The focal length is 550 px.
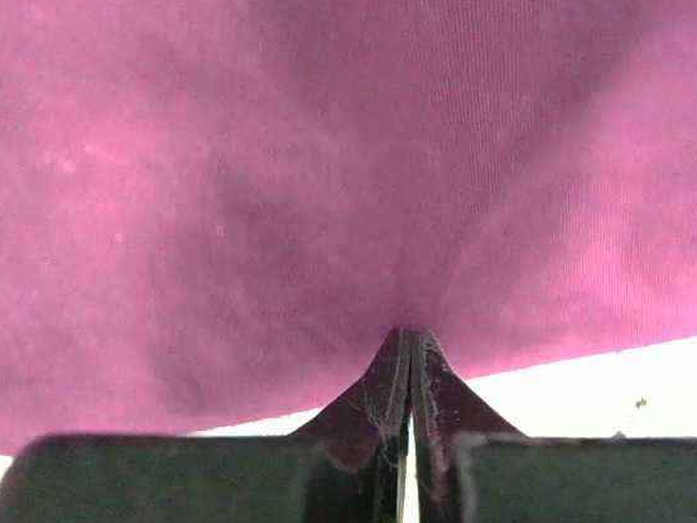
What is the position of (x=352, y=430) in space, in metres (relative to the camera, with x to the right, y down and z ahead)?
(0.001, 0.024, 0.077)

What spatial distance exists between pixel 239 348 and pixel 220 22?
0.271ft

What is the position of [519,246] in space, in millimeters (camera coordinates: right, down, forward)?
(45, -4, 139)

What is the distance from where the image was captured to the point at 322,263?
0.143 m

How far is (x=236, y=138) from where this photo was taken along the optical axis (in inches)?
4.87

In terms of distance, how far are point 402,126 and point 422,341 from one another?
49 mm

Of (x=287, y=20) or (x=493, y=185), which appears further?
(x=493, y=185)

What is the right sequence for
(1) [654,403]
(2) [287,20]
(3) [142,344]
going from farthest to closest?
(1) [654,403]
(3) [142,344]
(2) [287,20]

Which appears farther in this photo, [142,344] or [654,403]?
[654,403]

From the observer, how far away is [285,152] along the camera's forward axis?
126 millimetres

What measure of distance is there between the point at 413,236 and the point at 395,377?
0.046 m

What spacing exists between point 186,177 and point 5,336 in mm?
67

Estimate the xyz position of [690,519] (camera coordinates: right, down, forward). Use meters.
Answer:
(0.019, 0.014, 0.028)

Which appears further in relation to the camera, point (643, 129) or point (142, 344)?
point (142, 344)

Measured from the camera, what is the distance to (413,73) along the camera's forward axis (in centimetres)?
11.7

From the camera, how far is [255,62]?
0.372ft

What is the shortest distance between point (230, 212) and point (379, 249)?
38 mm

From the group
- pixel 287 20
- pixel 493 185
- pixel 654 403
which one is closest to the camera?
pixel 287 20

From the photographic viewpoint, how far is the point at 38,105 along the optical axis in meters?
0.117

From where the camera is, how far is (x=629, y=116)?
12.1cm

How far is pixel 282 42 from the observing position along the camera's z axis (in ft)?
0.365

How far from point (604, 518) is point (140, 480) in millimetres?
27

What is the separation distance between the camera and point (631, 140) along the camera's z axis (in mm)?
125
